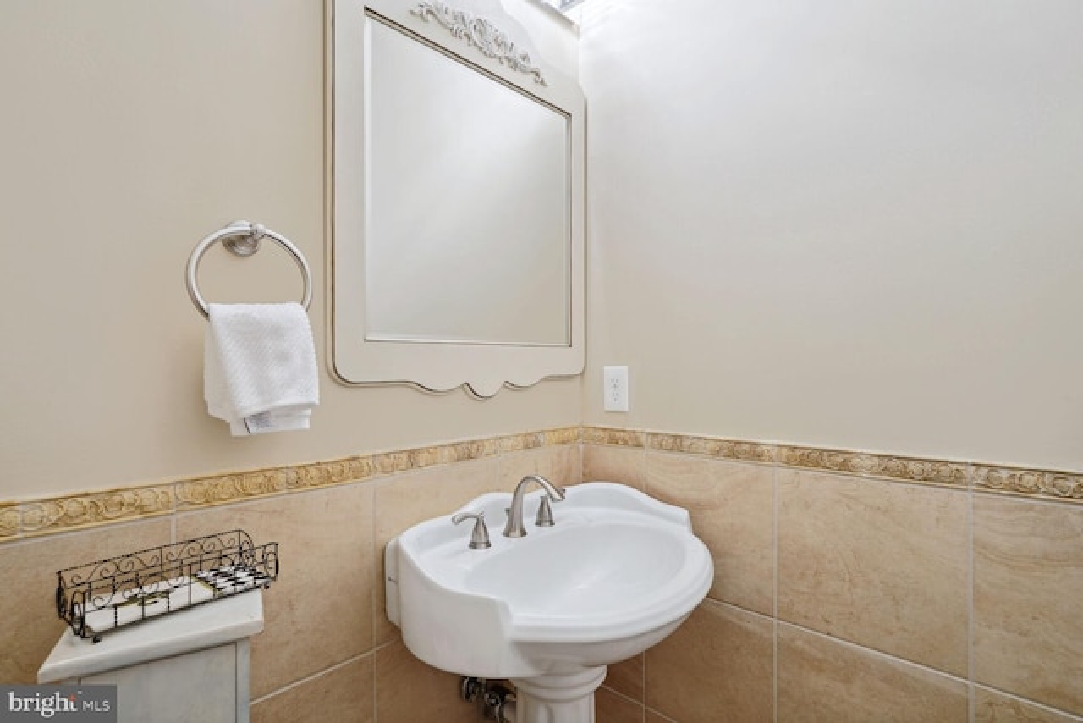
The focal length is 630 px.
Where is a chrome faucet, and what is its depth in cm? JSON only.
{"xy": [542, 510], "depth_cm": 121.1}
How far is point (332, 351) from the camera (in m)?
0.982
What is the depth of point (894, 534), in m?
1.010
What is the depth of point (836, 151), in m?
1.071
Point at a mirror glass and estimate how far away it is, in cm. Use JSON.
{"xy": [462, 204], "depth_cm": 121.4}
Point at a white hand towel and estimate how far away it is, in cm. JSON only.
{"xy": [259, 366], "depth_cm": 82.1}
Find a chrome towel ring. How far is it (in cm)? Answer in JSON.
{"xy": [242, 246], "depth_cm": 88.8}
